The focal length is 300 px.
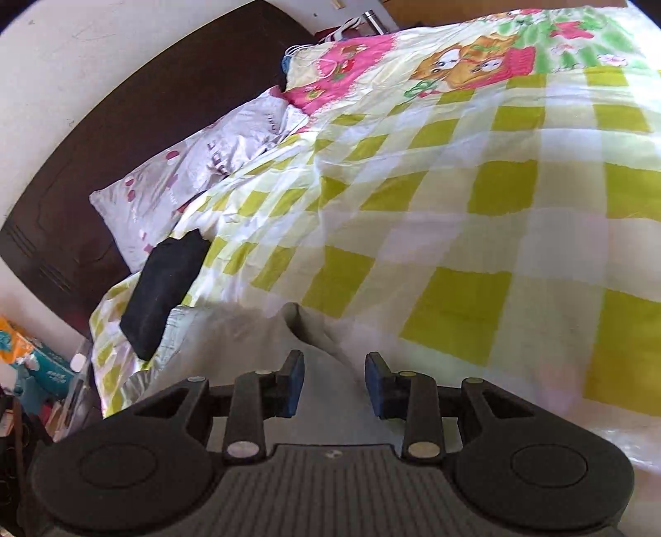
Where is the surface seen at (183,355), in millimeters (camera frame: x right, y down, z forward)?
(-153, 71, 284)

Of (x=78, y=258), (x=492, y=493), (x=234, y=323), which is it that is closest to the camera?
(x=492, y=493)

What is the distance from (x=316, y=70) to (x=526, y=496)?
1275 mm

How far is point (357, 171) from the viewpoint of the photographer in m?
0.368

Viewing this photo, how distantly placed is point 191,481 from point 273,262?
0.302m

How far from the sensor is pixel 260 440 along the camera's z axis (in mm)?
60

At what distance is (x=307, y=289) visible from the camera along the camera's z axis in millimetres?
263

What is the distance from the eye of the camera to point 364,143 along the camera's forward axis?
41.5 centimetres

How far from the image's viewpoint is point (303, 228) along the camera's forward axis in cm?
34.6

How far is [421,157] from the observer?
11.63 inches

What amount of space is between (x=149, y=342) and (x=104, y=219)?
613 millimetres

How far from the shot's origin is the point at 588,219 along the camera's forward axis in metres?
0.136

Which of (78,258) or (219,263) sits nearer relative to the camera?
(219,263)

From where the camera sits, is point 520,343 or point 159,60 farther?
point 159,60

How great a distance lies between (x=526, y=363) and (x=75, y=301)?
112.4 cm

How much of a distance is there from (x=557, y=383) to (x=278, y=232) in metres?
0.345

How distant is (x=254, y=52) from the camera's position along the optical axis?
99.4cm

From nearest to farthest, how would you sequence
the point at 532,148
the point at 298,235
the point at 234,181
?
the point at 532,148
the point at 298,235
the point at 234,181

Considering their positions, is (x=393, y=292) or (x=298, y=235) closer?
(x=393, y=292)

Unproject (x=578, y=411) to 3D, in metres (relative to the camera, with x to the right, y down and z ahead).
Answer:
(0.108, 0.055, 0.095)

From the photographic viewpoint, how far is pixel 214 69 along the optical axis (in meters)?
0.920

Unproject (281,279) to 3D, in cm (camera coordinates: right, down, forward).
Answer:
(-5.0, -0.7, 30.3)

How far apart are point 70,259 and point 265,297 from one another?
2.949 ft
